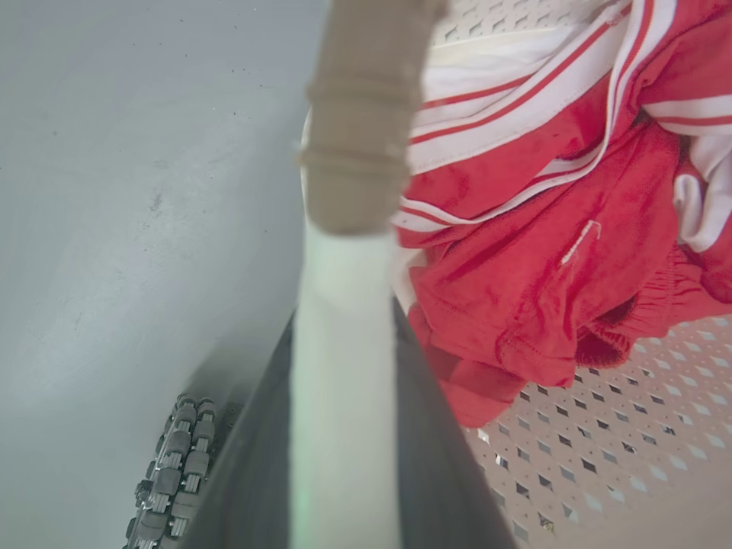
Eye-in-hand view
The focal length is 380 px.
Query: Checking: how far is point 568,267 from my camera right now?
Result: 222 millimetres
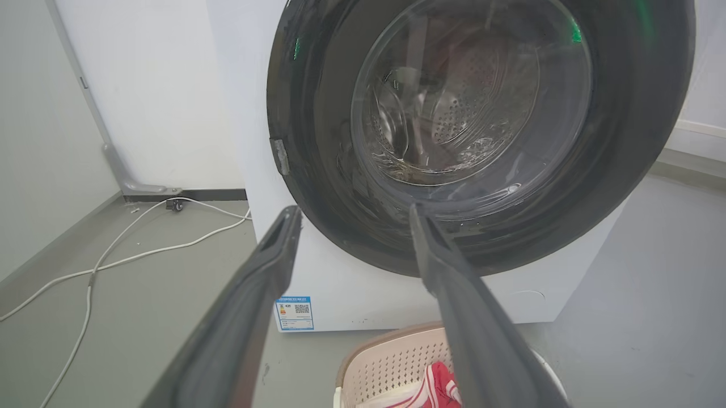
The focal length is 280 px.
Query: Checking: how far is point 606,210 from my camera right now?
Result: 382 millimetres
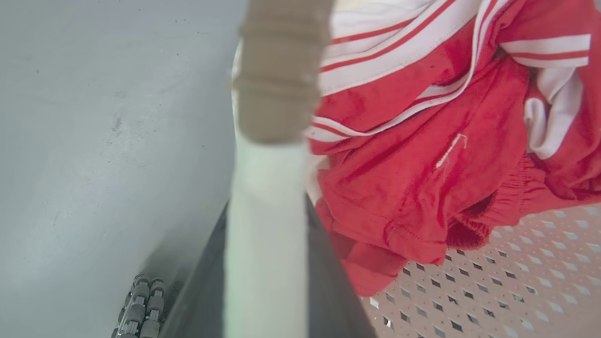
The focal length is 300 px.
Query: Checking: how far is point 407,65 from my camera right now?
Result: 216 millimetres
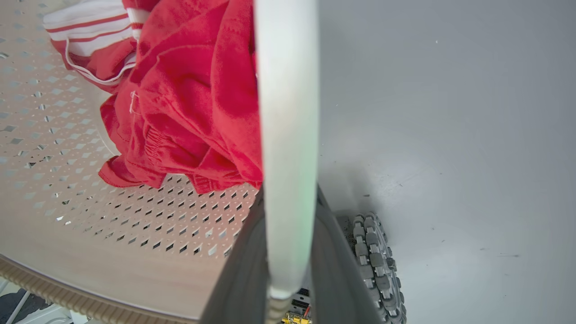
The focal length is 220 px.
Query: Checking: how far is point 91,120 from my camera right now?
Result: 260 millimetres
